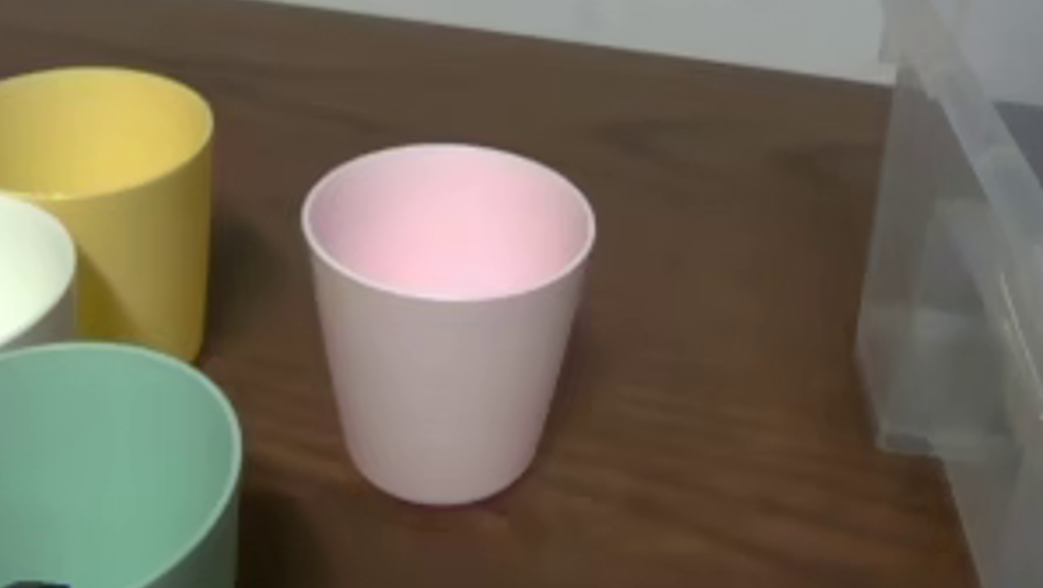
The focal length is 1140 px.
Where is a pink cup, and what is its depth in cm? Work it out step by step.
Position in the image: (446, 229)
Edge pixels: (434, 145), (498, 489)
Apparent size = √((498 - 434)² + (489 - 145)²) = 350 px
Physical size ≈ 10.1 cm
Depth = focal length × physical size / apparent size = 1140 × 10.1 / 350 = 32.9 cm
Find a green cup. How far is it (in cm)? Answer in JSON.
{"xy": [43, 470], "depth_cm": 25.4}
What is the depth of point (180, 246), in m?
0.334
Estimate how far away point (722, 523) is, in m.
0.336
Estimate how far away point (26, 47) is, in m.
0.558
